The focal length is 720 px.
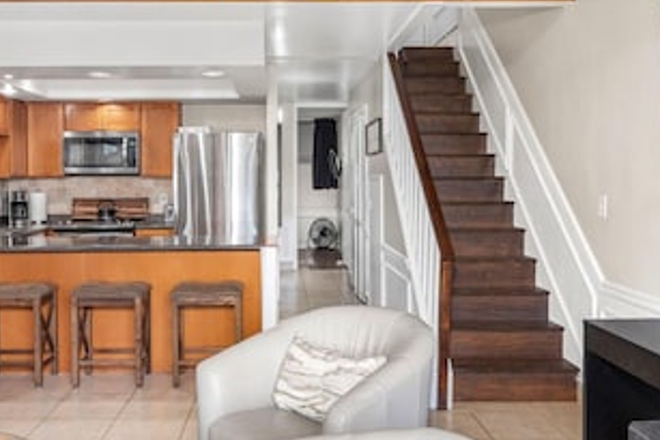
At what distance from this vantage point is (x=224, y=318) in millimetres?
4864

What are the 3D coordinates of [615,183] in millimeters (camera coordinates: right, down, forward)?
(1452, -195, 3954)

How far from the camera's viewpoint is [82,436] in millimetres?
3591

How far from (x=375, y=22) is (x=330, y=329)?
8.39 ft

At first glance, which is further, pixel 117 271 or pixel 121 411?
pixel 117 271

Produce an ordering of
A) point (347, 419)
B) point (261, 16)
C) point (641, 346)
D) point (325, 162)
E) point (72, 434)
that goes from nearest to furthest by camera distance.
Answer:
point (347, 419), point (641, 346), point (72, 434), point (261, 16), point (325, 162)

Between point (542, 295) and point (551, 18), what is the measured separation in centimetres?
173

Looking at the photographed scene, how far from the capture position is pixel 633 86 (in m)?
3.76

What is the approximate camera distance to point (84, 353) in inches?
186

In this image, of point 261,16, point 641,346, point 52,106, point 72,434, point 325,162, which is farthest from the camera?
point 325,162

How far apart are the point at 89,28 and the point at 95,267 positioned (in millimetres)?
1592

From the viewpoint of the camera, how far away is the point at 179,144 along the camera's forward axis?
20.8 ft

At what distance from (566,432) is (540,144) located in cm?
188

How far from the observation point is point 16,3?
3832 mm

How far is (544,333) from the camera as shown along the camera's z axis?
4.54 metres

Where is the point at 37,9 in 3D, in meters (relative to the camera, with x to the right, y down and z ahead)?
(-1.71, -1.23, 4.01)

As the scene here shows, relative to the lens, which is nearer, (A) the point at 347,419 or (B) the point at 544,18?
(A) the point at 347,419

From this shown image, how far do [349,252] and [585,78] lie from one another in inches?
208

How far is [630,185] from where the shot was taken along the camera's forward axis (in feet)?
12.5

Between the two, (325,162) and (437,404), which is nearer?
(437,404)

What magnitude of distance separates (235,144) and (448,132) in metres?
1.81

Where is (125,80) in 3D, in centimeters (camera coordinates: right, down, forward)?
(-184, -126, 628)

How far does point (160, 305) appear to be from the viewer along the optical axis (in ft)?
15.9
